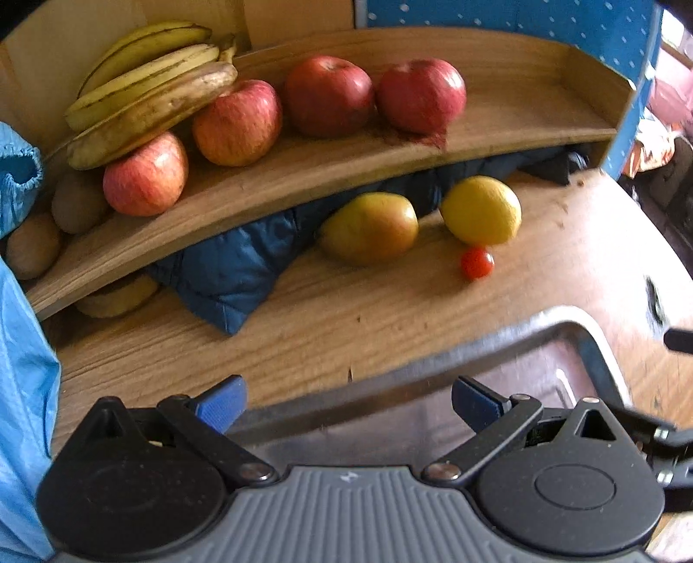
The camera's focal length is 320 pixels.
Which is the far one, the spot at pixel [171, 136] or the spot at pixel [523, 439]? spot at pixel [171, 136]
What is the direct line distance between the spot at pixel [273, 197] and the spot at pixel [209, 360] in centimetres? 12.1
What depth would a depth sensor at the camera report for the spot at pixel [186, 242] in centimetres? 19.1
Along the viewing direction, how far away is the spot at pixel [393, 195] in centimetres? 21.2
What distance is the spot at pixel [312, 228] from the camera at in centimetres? 23.2
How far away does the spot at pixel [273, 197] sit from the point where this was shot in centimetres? 19.5
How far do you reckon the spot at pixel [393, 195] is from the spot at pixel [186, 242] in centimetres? 14.4
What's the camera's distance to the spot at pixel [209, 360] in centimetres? 21.1
